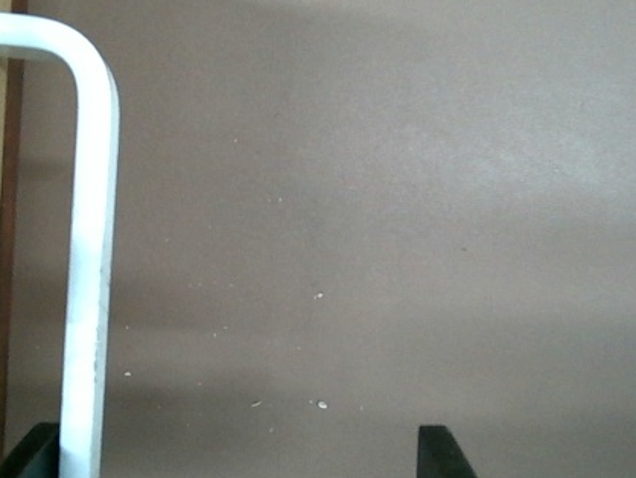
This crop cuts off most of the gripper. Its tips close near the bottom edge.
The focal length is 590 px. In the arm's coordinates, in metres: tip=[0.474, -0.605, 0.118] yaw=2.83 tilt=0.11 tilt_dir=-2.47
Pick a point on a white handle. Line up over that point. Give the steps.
White handle: pixel (11, 35)
Spot straight below the gripper: (245, 363)
Error right in the image ≈ -0.051 m
Error up in the image ≈ 0.107 m
Image right, in the arm's axes = (cos(yaw), sin(yaw)) = (cos(2.83), sin(2.83)) = (-0.952, 0.307)
Image up, in the arm's axes = (-sin(yaw), cos(yaw)) = (-0.307, -0.952)
Move = error right * image right + error up * image up = -0.051 * (-0.952, 0.307) + 0.107 * (-0.307, -0.952) = (0.016, -0.118) m
Target = tip + move = (0.474, -0.605) + (0.016, -0.118) = (0.490, -0.723) m
Length of the move = sqrt(0.016^2 + (-0.118)^2) = 0.119 m
Lined up before the move (within 0.02 m)? 0.119 >= 0.02, so no
